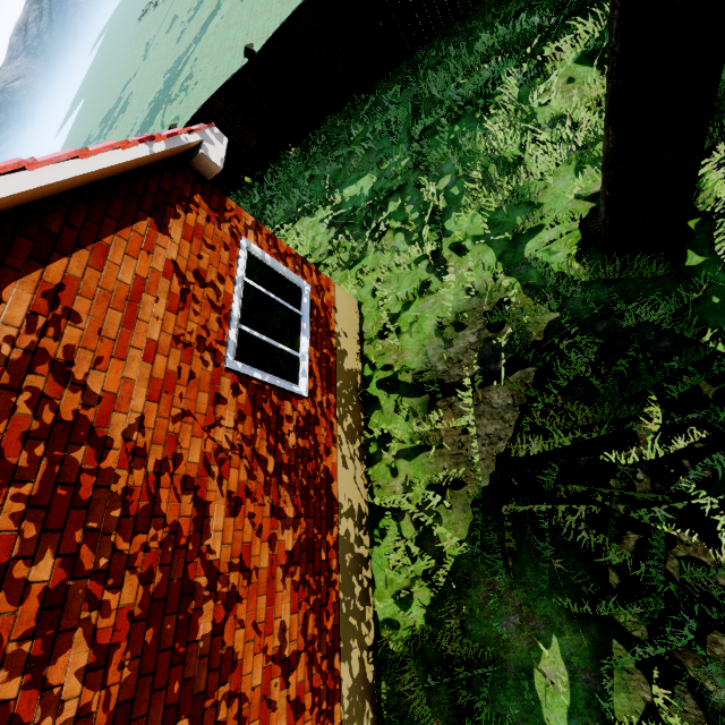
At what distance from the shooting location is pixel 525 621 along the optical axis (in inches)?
165

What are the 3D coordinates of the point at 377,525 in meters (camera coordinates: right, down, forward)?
(0.24, 2.52, 5.61)

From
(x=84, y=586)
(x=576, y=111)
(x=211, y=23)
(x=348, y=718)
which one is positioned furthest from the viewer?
(x=211, y=23)

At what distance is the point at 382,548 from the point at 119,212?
17.8 feet

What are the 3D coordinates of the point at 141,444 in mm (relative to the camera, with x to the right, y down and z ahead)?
(-1982, 735, 3244)

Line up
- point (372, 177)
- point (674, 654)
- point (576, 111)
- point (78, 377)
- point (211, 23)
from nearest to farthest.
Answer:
point (78, 377) → point (674, 654) → point (576, 111) → point (372, 177) → point (211, 23)

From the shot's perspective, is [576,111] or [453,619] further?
[576,111]

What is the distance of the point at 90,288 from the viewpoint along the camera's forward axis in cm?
325

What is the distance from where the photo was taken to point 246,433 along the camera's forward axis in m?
4.23

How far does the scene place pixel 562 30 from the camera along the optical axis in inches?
259

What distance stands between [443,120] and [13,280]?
26.0 ft

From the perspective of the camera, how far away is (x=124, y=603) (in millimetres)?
2824

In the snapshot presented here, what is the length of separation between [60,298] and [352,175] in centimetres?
768

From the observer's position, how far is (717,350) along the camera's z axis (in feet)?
13.2

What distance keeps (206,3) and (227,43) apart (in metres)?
13.8

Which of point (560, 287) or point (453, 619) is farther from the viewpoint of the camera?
point (560, 287)

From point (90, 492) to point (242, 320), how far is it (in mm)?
2511

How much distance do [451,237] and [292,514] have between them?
17.5 ft

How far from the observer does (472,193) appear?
21.5ft

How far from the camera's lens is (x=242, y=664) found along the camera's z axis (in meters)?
3.46

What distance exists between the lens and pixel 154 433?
3.37 metres

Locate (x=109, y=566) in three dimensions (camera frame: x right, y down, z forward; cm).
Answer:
(-196, 158, 281)

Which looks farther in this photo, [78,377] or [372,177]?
[372,177]
